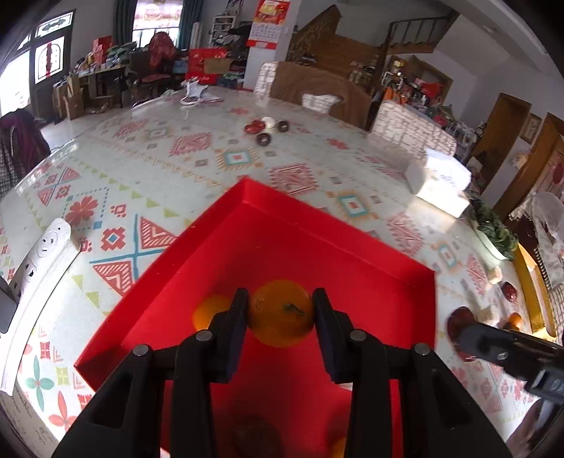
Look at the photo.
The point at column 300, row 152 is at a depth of 0.362m.
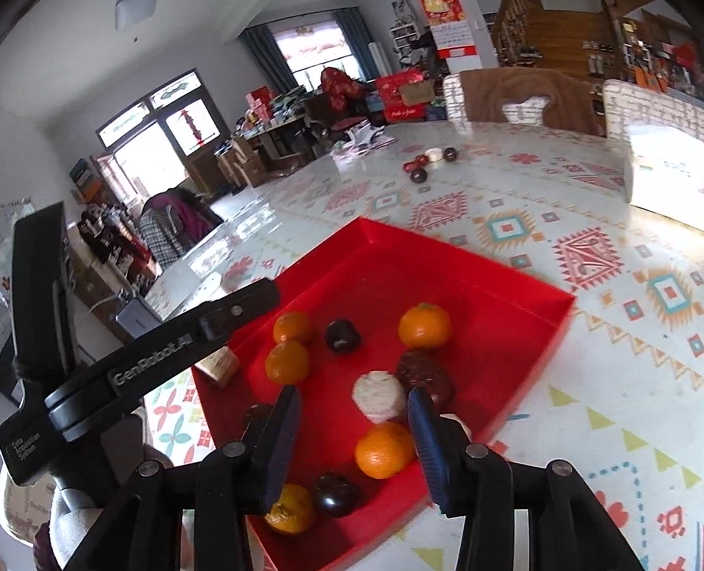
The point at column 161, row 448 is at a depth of 0.218m.
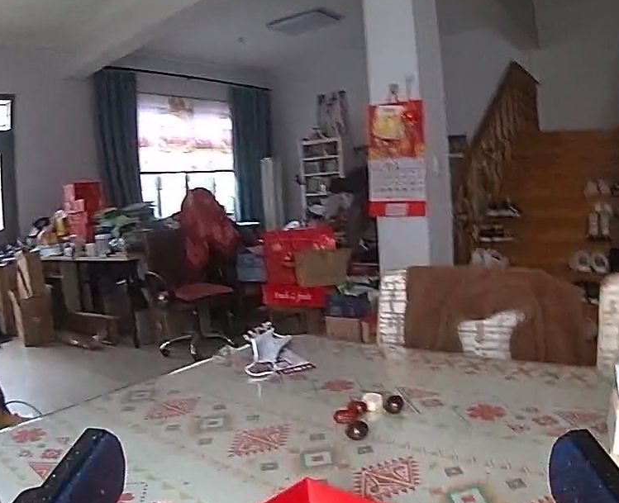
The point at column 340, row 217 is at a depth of 3.219m.
